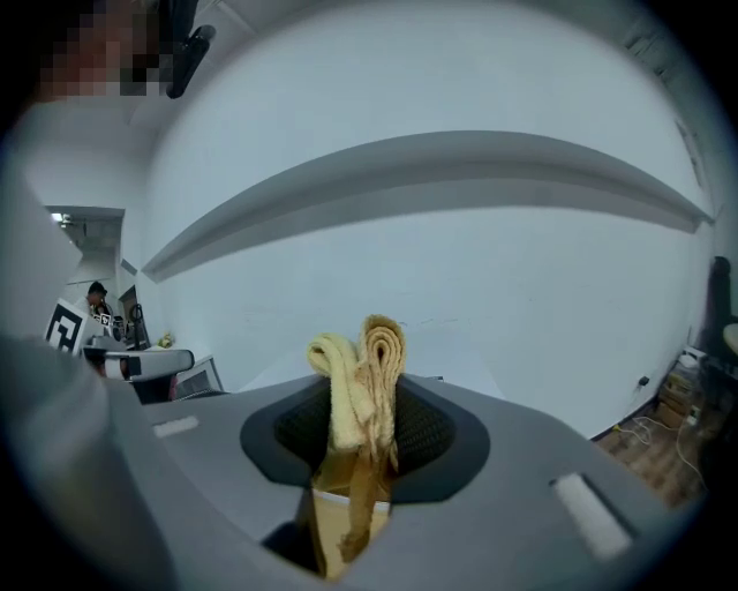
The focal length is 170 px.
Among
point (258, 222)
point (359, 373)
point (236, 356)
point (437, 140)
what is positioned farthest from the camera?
point (236, 356)

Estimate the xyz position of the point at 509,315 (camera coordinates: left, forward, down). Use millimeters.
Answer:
(-450, 471, 80)

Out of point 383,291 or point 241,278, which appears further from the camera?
point 241,278

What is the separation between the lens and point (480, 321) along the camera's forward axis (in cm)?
49.6

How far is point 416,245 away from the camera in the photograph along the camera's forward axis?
0.524m

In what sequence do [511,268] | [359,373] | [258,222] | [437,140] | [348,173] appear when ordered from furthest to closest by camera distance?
1. [258,222]
2. [348,173]
3. [511,268]
4. [437,140]
5. [359,373]

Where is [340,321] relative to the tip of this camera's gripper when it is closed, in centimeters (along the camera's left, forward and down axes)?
(9.6, 50.5, 5.6)

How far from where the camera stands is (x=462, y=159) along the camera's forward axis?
0.438 meters

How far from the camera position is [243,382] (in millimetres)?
813

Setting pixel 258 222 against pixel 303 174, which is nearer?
pixel 303 174

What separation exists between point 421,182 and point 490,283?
1.272 ft

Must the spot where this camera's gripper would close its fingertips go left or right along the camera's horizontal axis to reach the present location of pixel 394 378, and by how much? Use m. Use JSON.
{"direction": "right", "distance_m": 0.022}

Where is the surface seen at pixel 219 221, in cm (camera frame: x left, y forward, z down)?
(71.2, 64.1, -33.2)

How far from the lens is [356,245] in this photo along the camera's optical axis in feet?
1.873

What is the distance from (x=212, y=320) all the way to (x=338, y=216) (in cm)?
97.6

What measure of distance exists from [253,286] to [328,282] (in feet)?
1.293

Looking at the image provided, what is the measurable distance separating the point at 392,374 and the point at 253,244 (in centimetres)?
83.9

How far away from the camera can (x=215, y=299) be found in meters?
0.801

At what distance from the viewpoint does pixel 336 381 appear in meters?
0.084

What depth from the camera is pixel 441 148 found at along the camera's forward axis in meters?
0.393

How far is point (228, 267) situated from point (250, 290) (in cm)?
20.9

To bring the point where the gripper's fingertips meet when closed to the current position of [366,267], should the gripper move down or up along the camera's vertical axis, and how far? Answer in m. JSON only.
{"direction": "up", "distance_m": 0.132}

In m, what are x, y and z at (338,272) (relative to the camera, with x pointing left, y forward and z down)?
(0.108, 0.596, -0.062)

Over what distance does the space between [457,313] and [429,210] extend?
33.6 cm

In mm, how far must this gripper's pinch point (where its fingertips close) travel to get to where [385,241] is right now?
492

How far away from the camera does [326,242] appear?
23.49 inches

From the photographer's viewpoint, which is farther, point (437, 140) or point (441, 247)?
point (441, 247)
